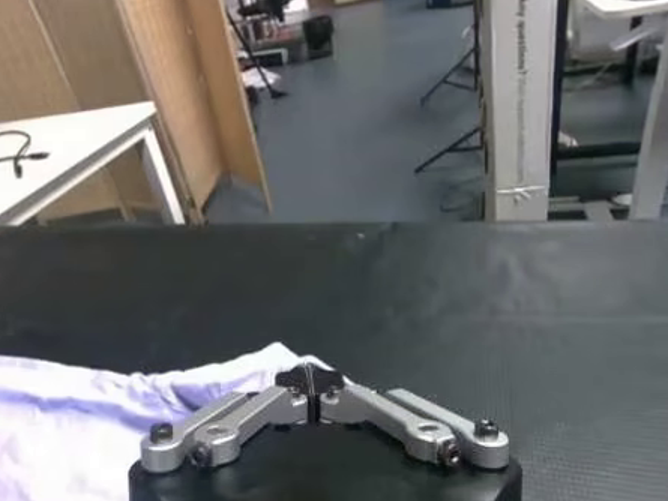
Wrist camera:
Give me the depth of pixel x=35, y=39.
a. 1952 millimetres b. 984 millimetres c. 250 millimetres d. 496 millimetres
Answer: a
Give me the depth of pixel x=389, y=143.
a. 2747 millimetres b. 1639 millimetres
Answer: a
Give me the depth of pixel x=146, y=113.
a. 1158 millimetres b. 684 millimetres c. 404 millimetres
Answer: a
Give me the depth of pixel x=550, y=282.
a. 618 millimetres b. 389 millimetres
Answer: b
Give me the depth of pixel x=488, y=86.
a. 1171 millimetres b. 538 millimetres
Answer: a
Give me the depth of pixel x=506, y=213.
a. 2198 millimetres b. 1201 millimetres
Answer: b
